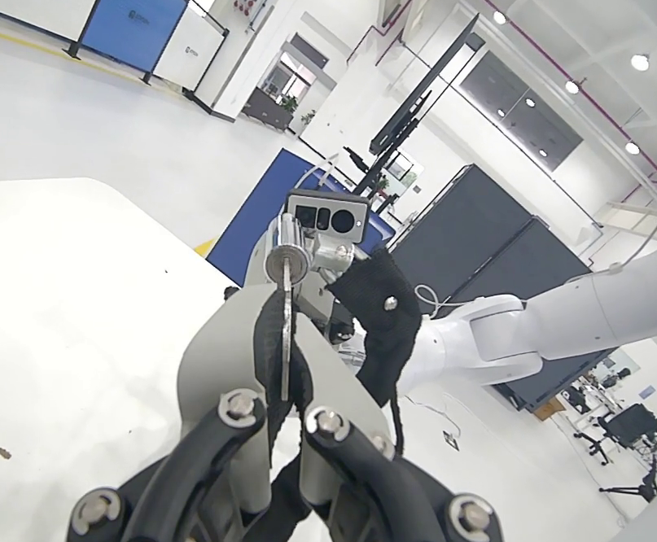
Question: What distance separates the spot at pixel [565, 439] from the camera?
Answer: around 17.1 ft

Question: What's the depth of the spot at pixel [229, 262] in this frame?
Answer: around 4.2 ft

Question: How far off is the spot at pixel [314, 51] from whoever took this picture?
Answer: around 24.3 ft

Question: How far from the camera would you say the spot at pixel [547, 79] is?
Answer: around 22.7 ft

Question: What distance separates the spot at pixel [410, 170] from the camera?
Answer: around 22.2 ft

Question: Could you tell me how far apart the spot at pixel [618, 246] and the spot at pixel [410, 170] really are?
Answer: around 12.0 ft

